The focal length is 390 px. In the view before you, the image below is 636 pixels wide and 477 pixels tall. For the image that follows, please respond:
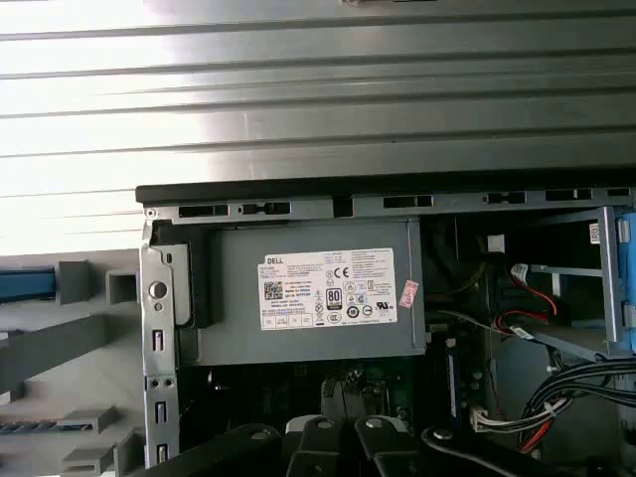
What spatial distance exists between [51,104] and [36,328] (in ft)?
0.704

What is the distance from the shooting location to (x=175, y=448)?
0.204 meters

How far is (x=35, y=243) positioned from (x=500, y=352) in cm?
45.4

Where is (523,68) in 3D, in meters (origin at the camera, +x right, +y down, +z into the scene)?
(0.204, -0.174, 0.387)

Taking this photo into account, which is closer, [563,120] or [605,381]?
[605,381]

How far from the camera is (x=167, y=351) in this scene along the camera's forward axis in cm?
20.7

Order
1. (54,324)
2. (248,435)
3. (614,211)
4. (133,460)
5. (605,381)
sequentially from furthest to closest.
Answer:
(54,324) → (133,460) → (605,381) → (614,211) → (248,435)

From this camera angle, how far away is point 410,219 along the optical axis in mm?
224

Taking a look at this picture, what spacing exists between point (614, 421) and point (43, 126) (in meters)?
0.624

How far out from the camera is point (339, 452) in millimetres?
93

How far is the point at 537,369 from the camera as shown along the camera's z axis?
360 mm

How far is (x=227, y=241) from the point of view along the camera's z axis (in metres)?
0.221

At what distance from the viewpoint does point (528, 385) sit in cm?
36.1

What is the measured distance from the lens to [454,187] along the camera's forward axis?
214mm

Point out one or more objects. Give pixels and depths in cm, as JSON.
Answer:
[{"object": "power supply", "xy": [319, 288], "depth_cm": 22.2}]

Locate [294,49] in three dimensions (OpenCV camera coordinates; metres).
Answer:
(-0.023, -0.189, 0.383)

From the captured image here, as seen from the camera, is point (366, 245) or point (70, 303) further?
point (70, 303)

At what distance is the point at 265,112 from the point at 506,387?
345 mm
